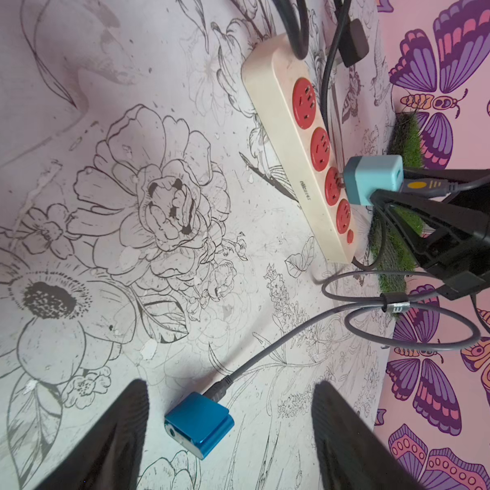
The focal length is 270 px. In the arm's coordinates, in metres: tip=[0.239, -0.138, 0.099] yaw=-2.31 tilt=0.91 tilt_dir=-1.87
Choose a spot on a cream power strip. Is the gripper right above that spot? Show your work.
Cream power strip: at (275, 74)
Where the gripper would land: (112, 323)
Gap right in the image ≈ 0.111 m
Gap up in the image ≈ 0.148 m
Image right, in the arm's axes = (cos(yaw), sin(yaw)) = (cos(-2.31), sin(-2.31)) = (-0.674, -0.739)
Image up, in the arm's axes = (-sin(yaw), cos(yaw)) = (0.739, -0.674)
Move = gap right × image right + gap up × image up = 0.111 × (-0.674, -0.739) + 0.148 × (0.739, -0.674) = (0.035, -0.182) m
Goal = tip + move = (0.239, -0.138) + (0.035, -0.182) = (0.274, -0.320) m
Distance to move = √(0.035² + (-0.182)²) = 0.185 m
Lined up (within 0.02 m)? 0.185 ≥ 0.02, so no
